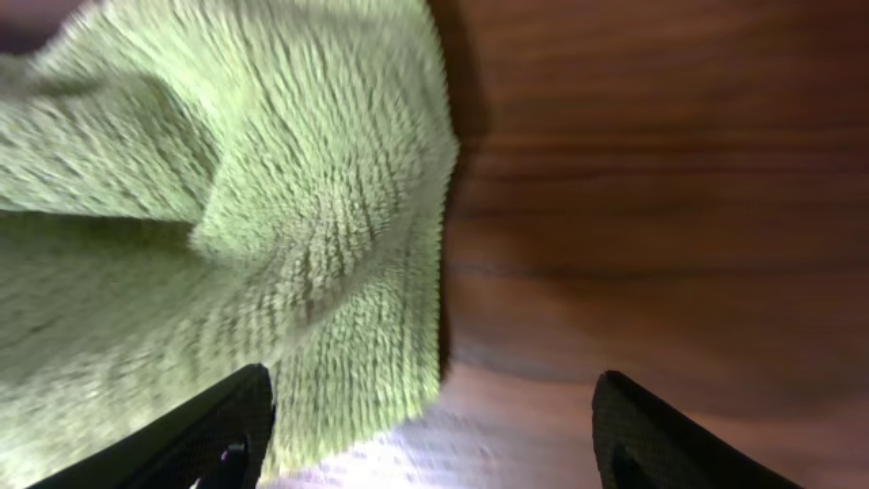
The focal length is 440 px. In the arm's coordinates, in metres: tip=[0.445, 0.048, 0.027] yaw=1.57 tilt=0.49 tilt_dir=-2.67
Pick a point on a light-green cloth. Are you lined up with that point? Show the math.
Light-green cloth: pixel (227, 141)
Spot straight below the gripper: (458, 361)
Offset right in the image ≈ -0.069 m
Offset up in the image ≈ 0.066 m
Image right, in the arm's axes = (cos(yaw), sin(yaw)) = (cos(1.57), sin(1.57)) = (0.001, 1.000)
Image up, in the arm's axes = (-sin(yaw), cos(yaw)) = (-1.000, 0.001)
Move = offset right × image right + offset up × image up = -0.069 × (0.001, 1.000) + 0.066 × (-1.000, 0.001) = (-0.066, -0.069) m
Goal = tip + move = (0.445, 0.048) + (-0.066, -0.069) = (0.379, -0.021) m
Length of the move = √((-0.066)² + (-0.069)²) = 0.095 m
Lined up (within 0.02 m)? 0.095 ≥ 0.02, so no
